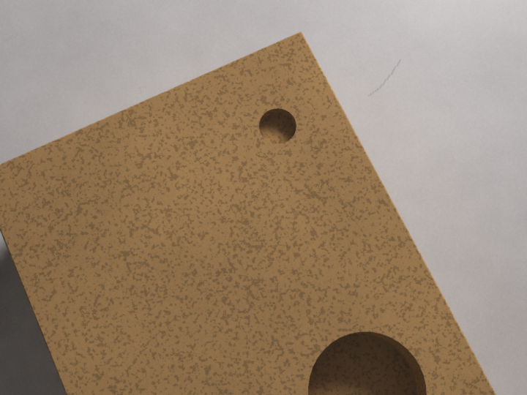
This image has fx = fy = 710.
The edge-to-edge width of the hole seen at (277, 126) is 13 mm.
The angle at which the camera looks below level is 77 degrees.
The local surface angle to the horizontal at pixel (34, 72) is 0 degrees.
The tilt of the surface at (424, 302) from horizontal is 0 degrees.
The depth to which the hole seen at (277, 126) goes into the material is 5 mm.
